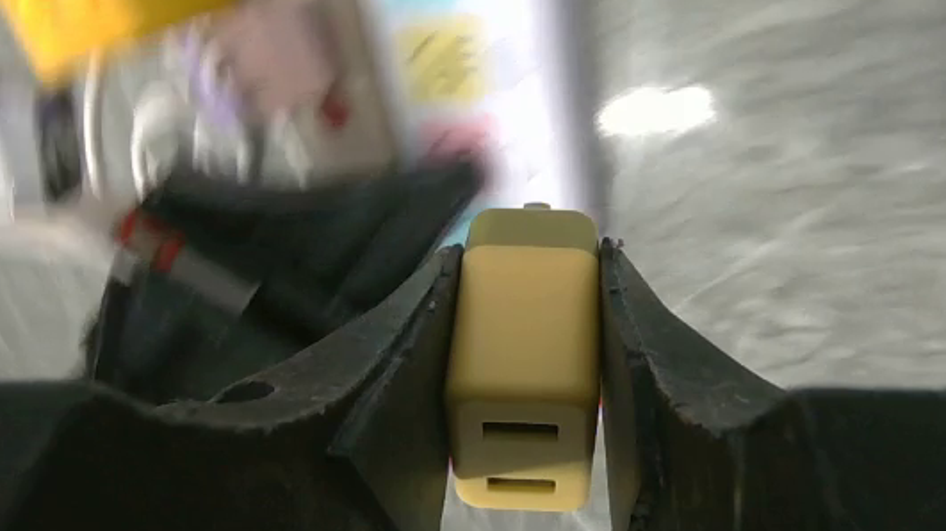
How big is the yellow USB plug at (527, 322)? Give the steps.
Actual size: about 5.7 cm
Endpoints: (513, 507), (536, 209)
Apparent size = sqrt((536 - 513)^2 + (507 - 209)^2) = 299 px
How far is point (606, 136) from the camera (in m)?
0.311
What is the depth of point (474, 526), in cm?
48.4
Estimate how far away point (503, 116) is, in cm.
28.9
